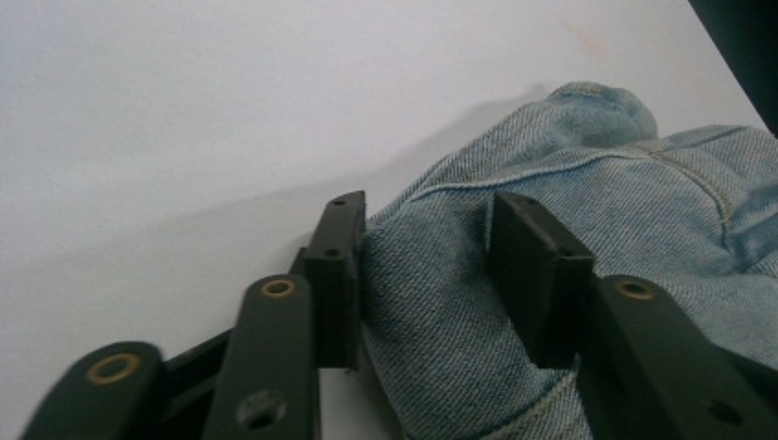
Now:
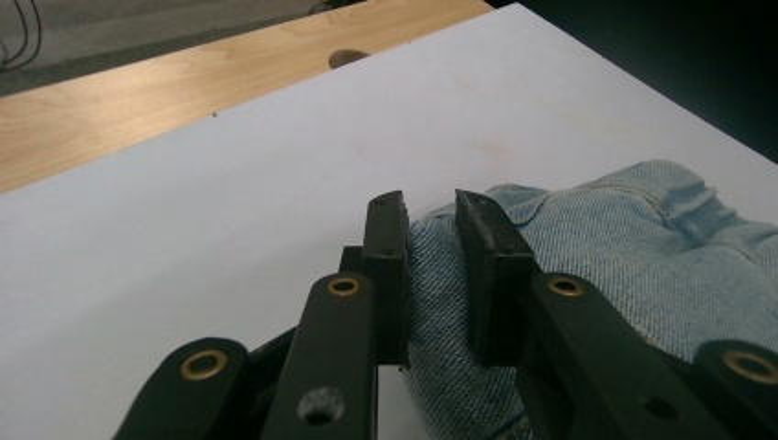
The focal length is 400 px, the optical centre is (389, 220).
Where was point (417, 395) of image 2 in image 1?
on the gripper
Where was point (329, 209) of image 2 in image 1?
[396, 22]
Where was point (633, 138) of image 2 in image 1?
[705, 96]
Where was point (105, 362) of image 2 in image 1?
out of view
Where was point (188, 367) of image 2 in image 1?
on the gripper
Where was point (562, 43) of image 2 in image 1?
out of view
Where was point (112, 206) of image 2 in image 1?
out of view
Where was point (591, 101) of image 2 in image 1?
[676, 38]
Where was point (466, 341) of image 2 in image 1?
on the gripper
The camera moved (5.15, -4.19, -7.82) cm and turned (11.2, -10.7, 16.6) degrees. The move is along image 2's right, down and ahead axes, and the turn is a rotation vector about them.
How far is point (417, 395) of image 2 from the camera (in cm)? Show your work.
Match in image 1: it moves with the camera, so can't triangulate
Depth: about 9.0 cm
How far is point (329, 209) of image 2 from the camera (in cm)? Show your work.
Match in image 1: (396, 22)
Lens distortion: small
Without the rotation = (396, 22) rotated by (-11.2, 10.7, -16.6) degrees = (425, 105)
Parallax in y = 105 - 209 = -104 px
Pixels from centre = 105 - 220 = -115 px
Depth = (focal length * move down - pixels from centre * move ahead) / parallax = (400 * (-4.19) - (-115) * (-7.82)) / (-104) = (-1676 - 899.3) / (-104) = -2575.3 / (-104) = 24.8 cm
